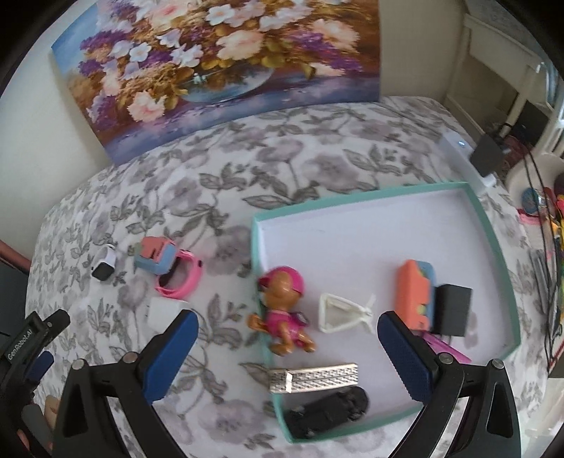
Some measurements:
What depth would a depth sensor at the camera report for the silver bar at (313, 377), in meters? Return JSON. Answer: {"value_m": 0.157}
I'd like to know which is nearer the camera: the spot at (177, 278) or the black toy car at (327, 410). Return JSON. Answer: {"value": "black toy car"}
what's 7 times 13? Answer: 91
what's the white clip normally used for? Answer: It's normally used to pinch and hold things together.
What's the depth to the white clip at (343, 311), in meters? Return JSON. Answer: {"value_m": 0.164}
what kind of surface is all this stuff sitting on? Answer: It's a table covered with a grey and white floral print.
Guess how far the spot at (165, 310) is from the lens. (Unit: meters) Return JSON. Answer: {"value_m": 0.202}
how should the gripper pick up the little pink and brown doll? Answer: gently, around the torso
